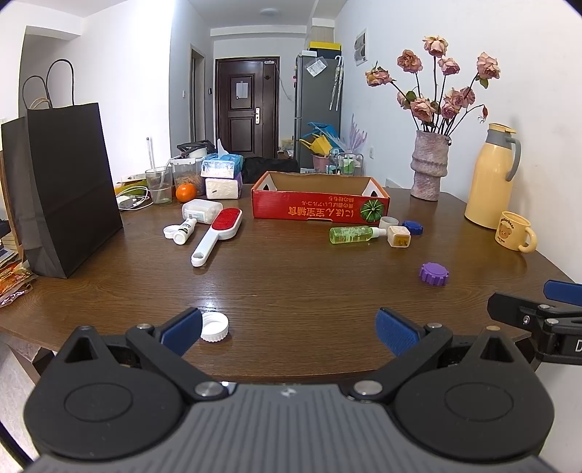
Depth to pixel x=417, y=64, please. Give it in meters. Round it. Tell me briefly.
In this image, the depth of pixel x=417, y=64 is roughly 0.60 meters.
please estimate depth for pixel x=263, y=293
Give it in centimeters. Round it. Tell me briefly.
The distance between the lens and pixel x=263, y=293 is 40 centimeters.
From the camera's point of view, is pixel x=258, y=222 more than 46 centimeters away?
yes
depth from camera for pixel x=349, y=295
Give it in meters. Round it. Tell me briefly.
Pixel x=349, y=295 is at a depth of 0.40 meters.
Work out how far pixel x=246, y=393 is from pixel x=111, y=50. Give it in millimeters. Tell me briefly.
Straight-line distance, pixel x=246, y=393 to pixel x=111, y=50: 3701 millimeters.
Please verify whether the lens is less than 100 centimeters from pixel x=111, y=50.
no
